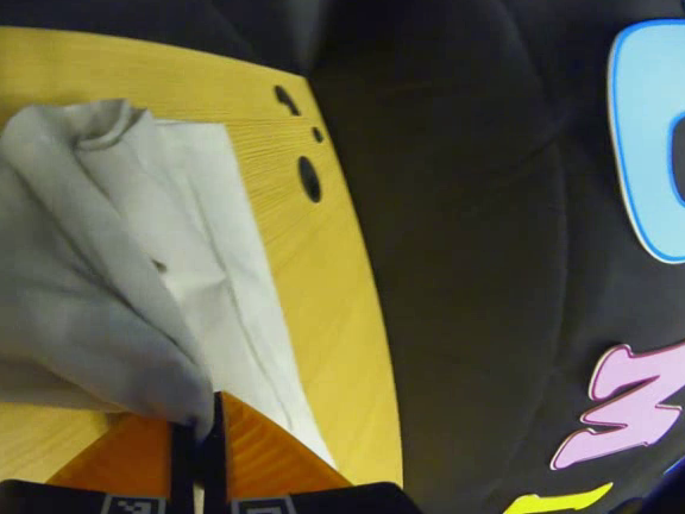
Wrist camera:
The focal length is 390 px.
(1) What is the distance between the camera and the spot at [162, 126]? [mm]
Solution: 180 mm
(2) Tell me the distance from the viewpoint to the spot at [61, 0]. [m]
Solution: 0.233 m
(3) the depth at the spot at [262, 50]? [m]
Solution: 0.449 m
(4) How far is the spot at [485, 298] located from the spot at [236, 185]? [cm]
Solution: 40.2 cm
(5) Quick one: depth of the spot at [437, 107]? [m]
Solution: 0.440 m
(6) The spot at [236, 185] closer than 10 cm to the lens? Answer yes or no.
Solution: no
